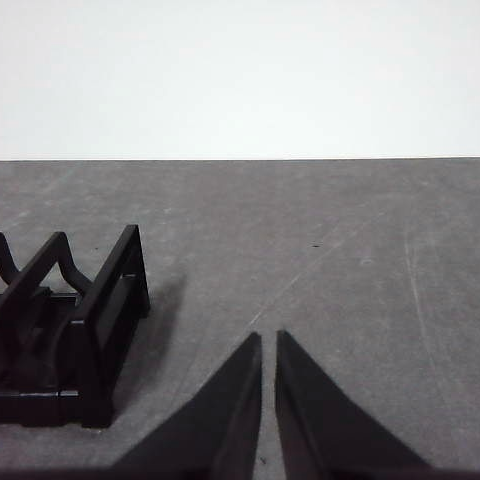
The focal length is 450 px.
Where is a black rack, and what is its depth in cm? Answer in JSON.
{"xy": [31, 355], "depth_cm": 27.1}
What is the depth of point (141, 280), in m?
0.35
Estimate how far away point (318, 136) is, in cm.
71.9
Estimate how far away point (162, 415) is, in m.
0.28
